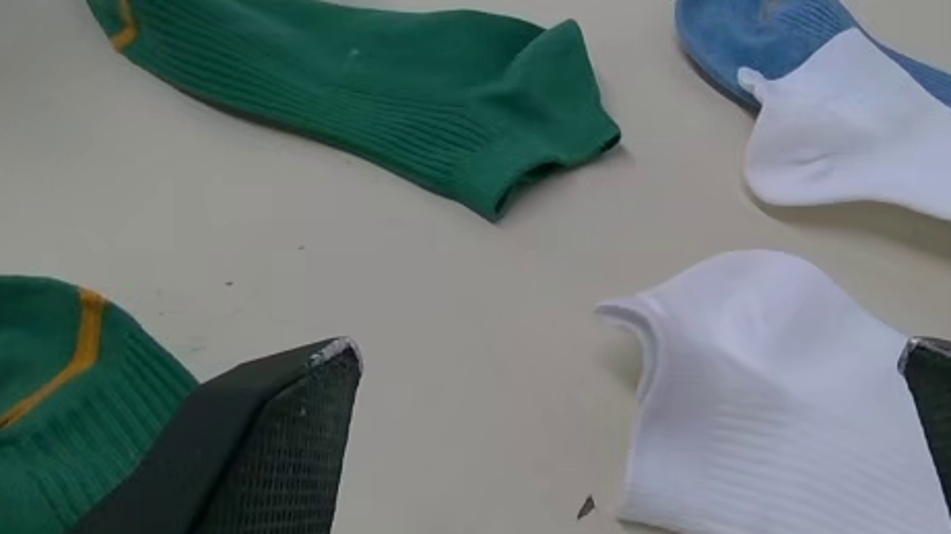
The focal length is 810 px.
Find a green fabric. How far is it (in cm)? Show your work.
Position in the image: (475, 104)
Endpoints: (144, 69), (617, 130)
Apparent size = √((617 − 144)² + (130 − 69)²) = 477 px
Physical size ≈ 17.5 cm
Depth = focal length × physical size ÷ apparent size = 810 × 17.5 ÷ 477 = 29.7 cm
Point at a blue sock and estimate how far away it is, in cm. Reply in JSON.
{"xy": [764, 21], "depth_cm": 31.8}
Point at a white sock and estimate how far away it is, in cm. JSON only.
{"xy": [778, 450], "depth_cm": 20.2}
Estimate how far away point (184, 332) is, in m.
0.221
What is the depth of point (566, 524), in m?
0.192
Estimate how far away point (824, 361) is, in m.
0.218
